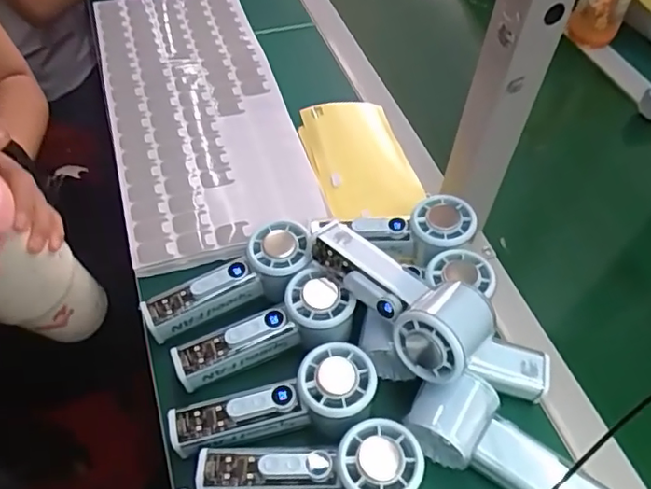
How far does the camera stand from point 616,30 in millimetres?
814

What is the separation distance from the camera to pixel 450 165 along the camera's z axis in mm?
532

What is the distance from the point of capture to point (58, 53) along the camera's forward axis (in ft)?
3.46

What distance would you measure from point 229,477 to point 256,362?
99 mm

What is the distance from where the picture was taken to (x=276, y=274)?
481 mm

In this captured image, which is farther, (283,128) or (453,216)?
(283,128)

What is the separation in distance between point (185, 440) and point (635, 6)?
83.5 centimetres

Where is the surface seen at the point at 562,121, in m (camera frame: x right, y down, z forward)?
(0.391, -0.202, 0.954)

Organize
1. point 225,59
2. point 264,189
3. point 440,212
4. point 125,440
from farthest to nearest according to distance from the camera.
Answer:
point 125,440, point 225,59, point 264,189, point 440,212

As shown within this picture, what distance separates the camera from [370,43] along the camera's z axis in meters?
1.35

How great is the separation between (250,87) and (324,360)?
39.6 centimetres

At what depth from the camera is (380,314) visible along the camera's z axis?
44.1cm

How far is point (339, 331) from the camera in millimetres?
453

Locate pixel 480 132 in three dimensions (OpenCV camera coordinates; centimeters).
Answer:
(13.0, -9.4, 48.5)

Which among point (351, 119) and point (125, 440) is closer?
point (351, 119)

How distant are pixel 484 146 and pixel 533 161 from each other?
1.887 feet

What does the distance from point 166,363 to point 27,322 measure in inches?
5.08

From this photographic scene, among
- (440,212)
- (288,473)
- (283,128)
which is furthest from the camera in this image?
(283,128)

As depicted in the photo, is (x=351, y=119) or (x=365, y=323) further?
(x=351, y=119)

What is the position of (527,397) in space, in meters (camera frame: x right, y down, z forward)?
(0.162, 0.122, 0.463)

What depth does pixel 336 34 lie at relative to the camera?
3.335 ft

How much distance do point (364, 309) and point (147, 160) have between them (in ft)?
1.01

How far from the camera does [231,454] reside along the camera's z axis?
15.95 inches
